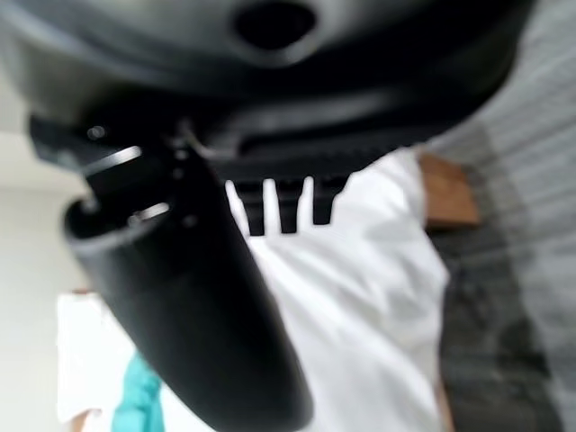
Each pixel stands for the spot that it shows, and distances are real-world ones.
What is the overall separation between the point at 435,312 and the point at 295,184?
269 millimetres

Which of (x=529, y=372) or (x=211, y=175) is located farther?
(x=529, y=372)

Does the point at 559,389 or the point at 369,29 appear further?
the point at 559,389

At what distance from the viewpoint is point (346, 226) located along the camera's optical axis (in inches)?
12.12

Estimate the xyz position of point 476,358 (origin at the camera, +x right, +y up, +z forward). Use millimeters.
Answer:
(485, -343, 694)

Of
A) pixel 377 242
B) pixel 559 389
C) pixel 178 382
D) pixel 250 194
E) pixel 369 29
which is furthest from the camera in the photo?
pixel 559 389

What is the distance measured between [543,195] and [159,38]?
78.0 cm

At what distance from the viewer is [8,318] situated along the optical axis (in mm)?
1650

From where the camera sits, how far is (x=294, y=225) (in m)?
0.179

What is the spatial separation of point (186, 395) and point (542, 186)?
2.548 feet

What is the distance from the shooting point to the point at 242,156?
6.3 centimetres

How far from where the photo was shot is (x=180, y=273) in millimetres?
56

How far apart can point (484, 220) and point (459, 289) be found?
0.193 meters

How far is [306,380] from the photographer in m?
0.085

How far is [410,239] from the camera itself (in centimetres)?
31.7

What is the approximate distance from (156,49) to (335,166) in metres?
0.049

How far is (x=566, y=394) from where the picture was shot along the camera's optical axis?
53.7 centimetres

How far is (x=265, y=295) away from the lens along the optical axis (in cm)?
6.9

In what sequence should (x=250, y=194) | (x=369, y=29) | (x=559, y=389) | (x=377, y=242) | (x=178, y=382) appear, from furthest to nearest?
(x=559, y=389) → (x=377, y=242) → (x=250, y=194) → (x=178, y=382) → (x=369, y=29)

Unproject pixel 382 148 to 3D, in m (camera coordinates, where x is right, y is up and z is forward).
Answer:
(0.023, 0.018, 0.065)

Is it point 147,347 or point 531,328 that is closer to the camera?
point 147,347

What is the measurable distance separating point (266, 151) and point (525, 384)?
85.4 centimetres

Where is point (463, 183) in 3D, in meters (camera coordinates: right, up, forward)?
(0.441, 0.105, 0.681)
